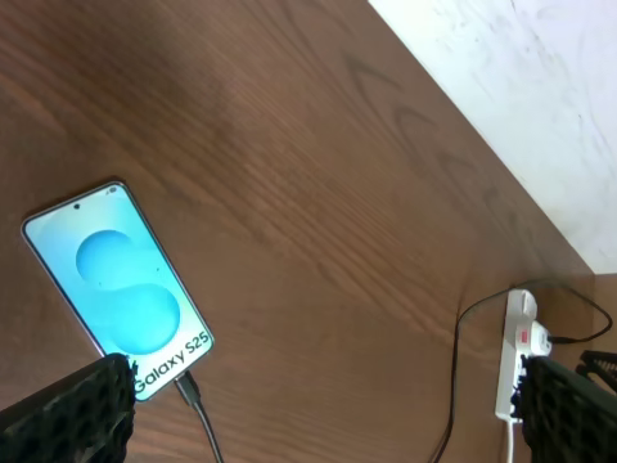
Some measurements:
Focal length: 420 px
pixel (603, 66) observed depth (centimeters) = 51.2
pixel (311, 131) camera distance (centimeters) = 43.3
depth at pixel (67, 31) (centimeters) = 29.3
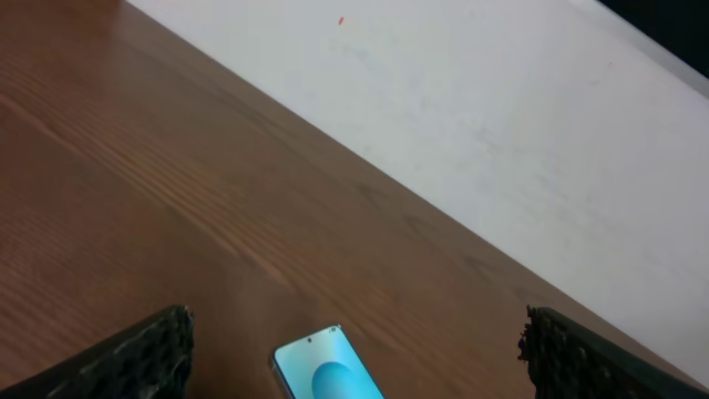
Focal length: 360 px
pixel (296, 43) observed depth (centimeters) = 56.7
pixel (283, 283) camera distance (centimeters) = 31.6
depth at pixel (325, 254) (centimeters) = 37.5
